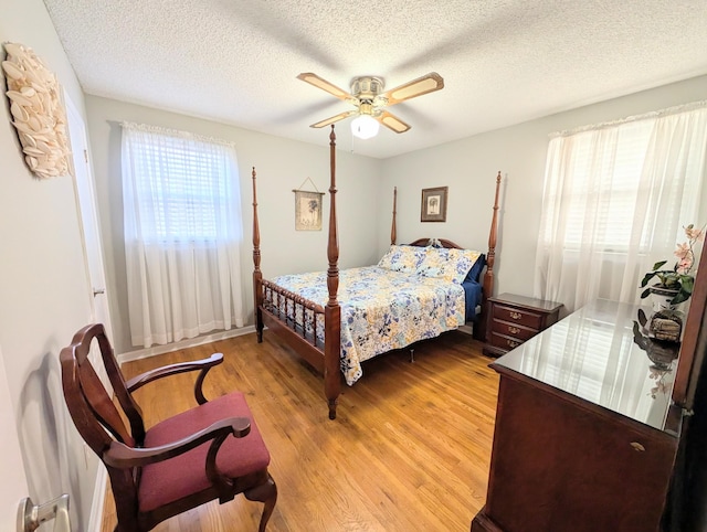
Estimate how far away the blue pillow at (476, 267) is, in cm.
330.7
